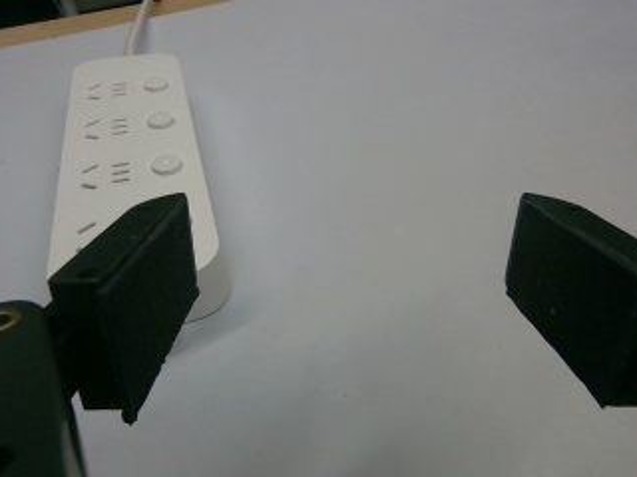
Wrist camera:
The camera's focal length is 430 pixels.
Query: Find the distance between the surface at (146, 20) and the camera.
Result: Roughly 41.8 centimetres from the viewpoint.
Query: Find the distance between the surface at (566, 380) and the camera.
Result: Roughly 17.6 centimetres from the viewpoint.
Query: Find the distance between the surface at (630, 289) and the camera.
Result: Roughly 7.2 centimetres from the viewpoint.
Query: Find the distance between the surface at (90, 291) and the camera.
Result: Roughly 6.9 centimetres from the viewpoint.
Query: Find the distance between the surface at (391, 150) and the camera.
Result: Roughly 28.7 centimetres from the viewpoint.
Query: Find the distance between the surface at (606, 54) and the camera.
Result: Roughly 40.7 centimetres from the viewpoint.
